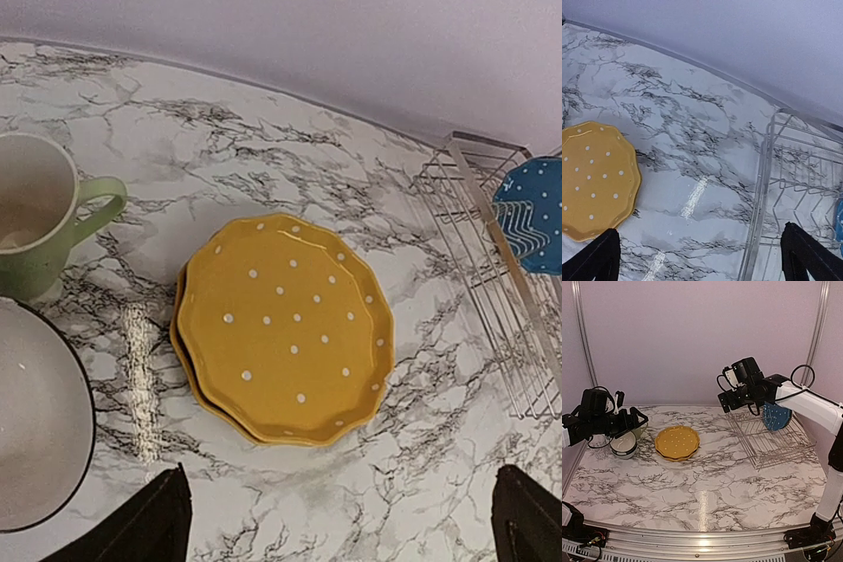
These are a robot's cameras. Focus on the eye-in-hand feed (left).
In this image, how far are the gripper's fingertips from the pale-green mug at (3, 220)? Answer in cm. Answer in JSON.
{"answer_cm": 28.3}
